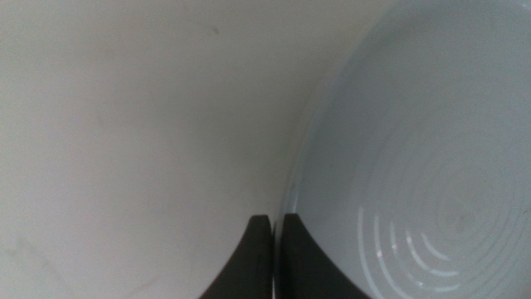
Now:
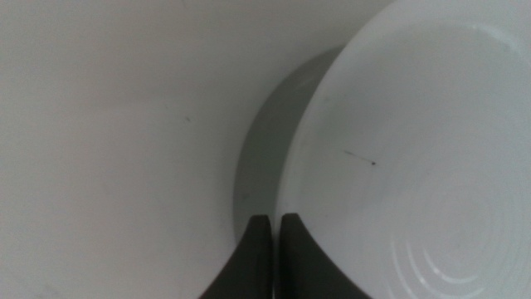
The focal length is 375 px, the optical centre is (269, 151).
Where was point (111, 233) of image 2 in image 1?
[101, 176]
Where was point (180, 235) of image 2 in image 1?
[195, 185]
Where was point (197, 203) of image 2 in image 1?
[221, 143]
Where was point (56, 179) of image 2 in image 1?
[21, 94]
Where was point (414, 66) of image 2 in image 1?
out of view
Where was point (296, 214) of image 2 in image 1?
on the gripper
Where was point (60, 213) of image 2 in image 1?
[30, 143]
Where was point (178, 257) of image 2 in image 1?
[191, 214]
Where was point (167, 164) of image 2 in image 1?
[181, 86]
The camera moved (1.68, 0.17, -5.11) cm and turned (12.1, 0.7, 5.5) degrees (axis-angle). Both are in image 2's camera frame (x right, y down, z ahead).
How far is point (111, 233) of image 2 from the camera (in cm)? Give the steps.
Match in image 1: (101, 176)
Lens distortion: small
Without the rotation = (101, 176) rotated by (-12.1, -0.7, -5.5) degrees = (95, 276)
Disparity in y = 276 - 233 = 43 px
Pixels from centre = 276 - 151 = 125 px
Depth = (focal length * move down - pixels from centre * move ahead) / disparity = (375 * 0.17 - 125 * (-5.11)) / 43 = (63.75 - (-638.75)) / 43 = 702.5 / 43 = 16.3 cm
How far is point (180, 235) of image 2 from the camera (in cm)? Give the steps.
Match in image 1: (195, 185)
Lens distortion: small
Without the rotation = (195, 185) rotated by (-12.1, -0.7, -5.5) degrees = (194, 275)
Disparity in y = 275 - 235 = 40 px
Pixels from centre = 275 - 151 = 124 px
Depth = (focal length * move down - pixels from centre * move ahead) / disparity = (375 * 0.17 - 124 * (-5.11)) / 40 = (63.75 - (-633.64)) / 40 = 697.39 / 40 = 17.4 cm
